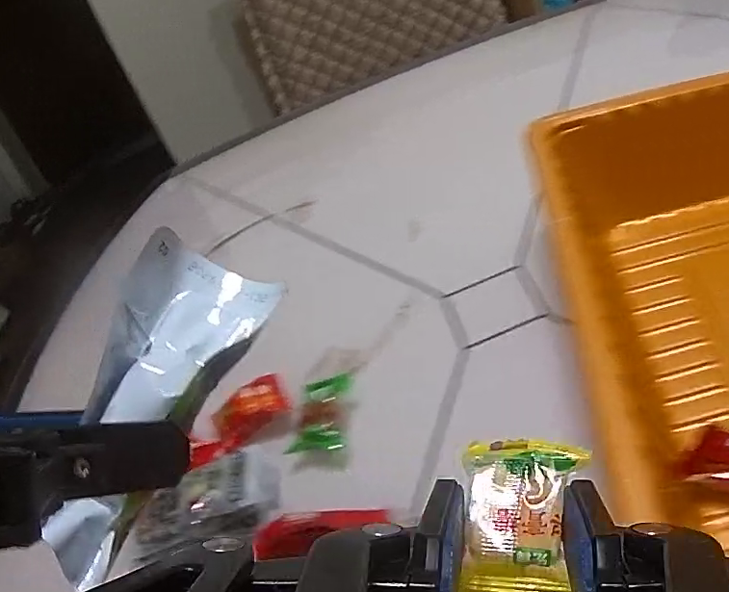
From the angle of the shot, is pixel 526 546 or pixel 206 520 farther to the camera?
pixel 206 520

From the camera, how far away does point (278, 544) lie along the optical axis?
28.1cm

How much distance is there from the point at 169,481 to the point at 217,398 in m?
0.23

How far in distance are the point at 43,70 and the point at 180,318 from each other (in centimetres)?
309.9

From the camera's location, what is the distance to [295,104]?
1.25 meters

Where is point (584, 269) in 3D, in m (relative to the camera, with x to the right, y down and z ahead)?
(0.087, -0.011, 0.277)

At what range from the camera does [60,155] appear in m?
3.08

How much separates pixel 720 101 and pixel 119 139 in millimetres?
3050

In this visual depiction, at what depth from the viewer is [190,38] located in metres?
1.42

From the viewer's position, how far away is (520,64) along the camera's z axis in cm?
59.2

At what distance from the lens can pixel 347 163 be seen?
1.865 ft

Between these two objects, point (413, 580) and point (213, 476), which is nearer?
point (413, 580)

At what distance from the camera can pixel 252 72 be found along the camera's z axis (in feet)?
4.88

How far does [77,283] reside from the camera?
2.026 ft

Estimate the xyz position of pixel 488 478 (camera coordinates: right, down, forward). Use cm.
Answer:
(2.4, 3.7, 14.0)

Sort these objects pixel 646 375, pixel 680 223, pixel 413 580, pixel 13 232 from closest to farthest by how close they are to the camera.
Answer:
pixel 413 580
pixel 646 375
pixel 680 223
pixel 13 232

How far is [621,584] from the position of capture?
3.43 inches

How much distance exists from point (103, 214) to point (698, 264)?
8.760 ft

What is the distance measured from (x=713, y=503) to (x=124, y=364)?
21.4 centimetres

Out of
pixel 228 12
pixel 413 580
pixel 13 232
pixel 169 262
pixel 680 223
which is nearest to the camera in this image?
pixel 413 580

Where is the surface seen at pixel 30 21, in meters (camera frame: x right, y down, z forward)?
(-1.468, -1.144, 2.678)

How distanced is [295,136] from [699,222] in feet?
1.29

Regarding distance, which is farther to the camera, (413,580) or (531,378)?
(531,378)
